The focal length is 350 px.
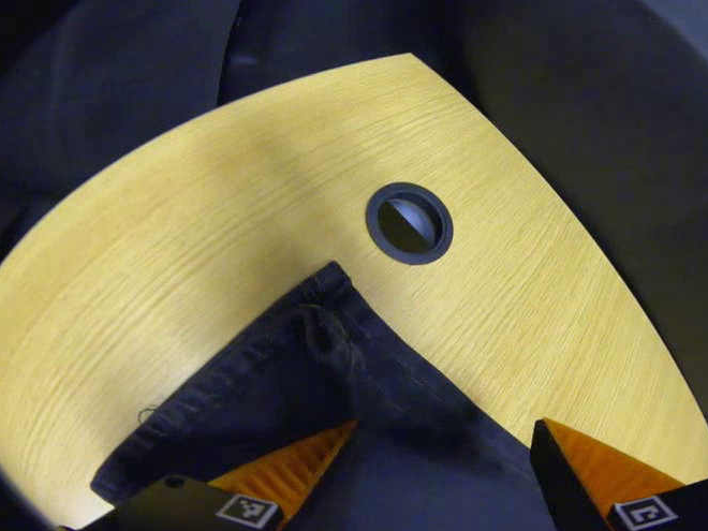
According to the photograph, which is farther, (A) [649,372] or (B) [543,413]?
(A) [649,372]

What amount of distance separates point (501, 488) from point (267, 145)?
0.938 feet

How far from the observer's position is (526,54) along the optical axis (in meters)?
0.206

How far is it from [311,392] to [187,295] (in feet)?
0.274

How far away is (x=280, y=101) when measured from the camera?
8.83 inches

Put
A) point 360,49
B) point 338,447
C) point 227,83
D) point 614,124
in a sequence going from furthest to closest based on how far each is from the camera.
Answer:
1. point 227,83
2. point 360,49
3. point 614,124
4. point 338,447

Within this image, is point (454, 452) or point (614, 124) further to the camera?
point (614, 124)

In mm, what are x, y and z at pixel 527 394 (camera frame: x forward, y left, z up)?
(194, -112, -99)

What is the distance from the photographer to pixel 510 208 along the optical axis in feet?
0.836

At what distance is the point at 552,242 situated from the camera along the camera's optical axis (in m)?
0.257

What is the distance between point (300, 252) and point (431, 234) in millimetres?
87

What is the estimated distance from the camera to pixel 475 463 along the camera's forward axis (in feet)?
0.525

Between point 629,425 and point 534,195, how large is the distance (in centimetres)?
26.8

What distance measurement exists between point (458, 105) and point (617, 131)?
150mm

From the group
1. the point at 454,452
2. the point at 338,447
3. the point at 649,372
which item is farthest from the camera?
the point at 649,372

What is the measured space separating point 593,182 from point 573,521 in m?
0.295

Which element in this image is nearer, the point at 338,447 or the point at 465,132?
the point at 338,447

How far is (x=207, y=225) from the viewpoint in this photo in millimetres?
178

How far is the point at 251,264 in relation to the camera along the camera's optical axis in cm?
17.9

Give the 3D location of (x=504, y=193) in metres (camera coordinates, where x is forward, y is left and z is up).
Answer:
(0.259, -0.121, 0.070)

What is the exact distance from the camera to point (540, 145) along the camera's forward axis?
0.857 ft

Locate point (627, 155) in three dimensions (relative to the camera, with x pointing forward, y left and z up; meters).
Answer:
(0.199, -0.208, 0.110)

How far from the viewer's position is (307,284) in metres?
0.179
